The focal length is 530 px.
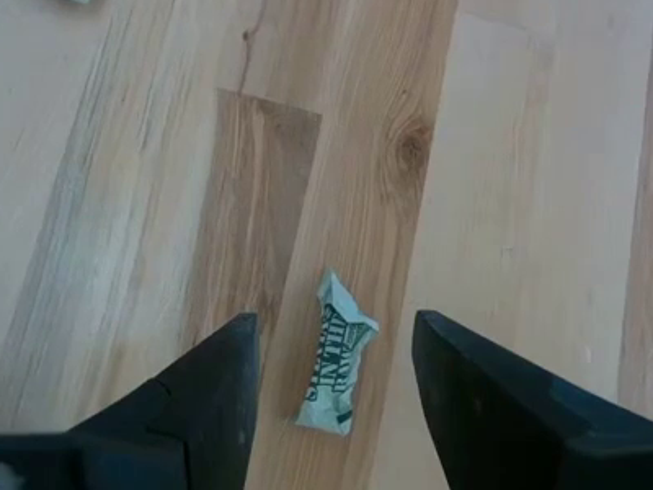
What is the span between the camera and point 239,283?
0.606 ft

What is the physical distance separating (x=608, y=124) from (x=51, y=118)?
0.713 ft

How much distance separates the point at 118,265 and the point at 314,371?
7.6cm

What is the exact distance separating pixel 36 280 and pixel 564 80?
217mm

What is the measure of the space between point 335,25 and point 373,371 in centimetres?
13.3

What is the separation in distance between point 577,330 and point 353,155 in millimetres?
108

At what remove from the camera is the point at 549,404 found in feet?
0.224

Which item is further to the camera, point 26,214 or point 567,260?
point 567,260

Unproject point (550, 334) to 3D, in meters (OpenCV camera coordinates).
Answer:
(0.084, 0.033, 0.203)

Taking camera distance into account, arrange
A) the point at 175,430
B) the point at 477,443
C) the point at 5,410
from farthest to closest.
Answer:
the point at 5,410 > the point at 477,443 > the point at 175,430

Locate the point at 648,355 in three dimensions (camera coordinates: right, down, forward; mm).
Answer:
(124, 42, 209)

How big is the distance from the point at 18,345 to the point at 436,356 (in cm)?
14.3

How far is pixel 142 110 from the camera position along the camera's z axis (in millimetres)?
188

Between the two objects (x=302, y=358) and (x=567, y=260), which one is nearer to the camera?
(x=302, y=358)

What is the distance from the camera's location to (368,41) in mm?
209

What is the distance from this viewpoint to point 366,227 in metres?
0.197

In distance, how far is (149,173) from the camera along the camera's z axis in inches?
7.27

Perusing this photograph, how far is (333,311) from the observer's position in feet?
0.566

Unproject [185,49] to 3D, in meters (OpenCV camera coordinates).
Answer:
(-0.053, -0.073, 0.194)

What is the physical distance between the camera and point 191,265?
0.183m

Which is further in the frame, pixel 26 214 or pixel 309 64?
pixel 309 64

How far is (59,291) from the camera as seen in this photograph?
0.567ft

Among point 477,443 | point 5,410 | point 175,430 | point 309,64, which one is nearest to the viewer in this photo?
point 175,430
